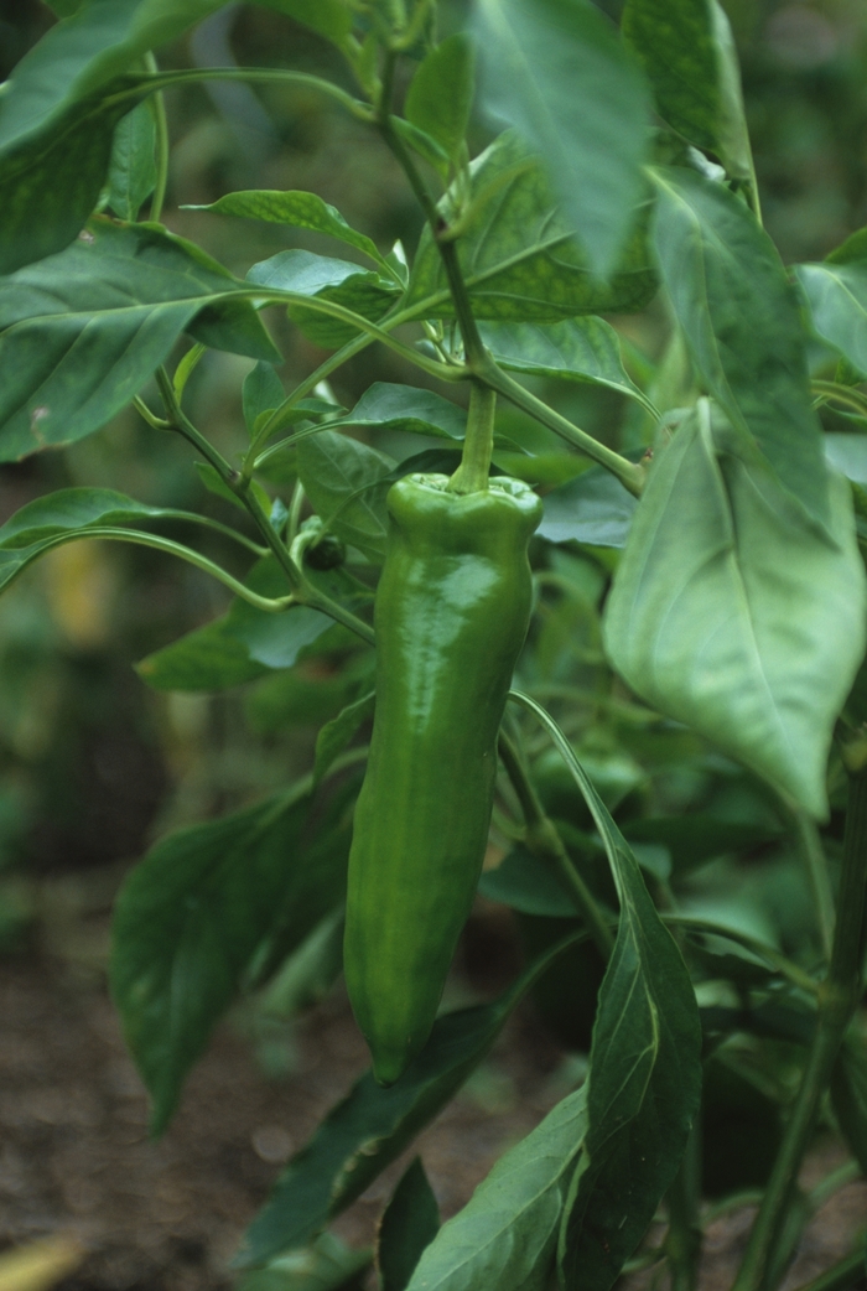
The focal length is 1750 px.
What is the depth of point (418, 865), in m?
0.46
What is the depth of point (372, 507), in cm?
52.5
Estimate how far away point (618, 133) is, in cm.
35.6
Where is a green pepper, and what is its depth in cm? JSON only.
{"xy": [431, 743], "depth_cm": 44.9}
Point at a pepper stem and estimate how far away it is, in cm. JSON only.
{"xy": [476, 441], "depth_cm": 45.3}
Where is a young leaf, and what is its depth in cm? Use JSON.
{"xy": [718, 337], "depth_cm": 40.1}
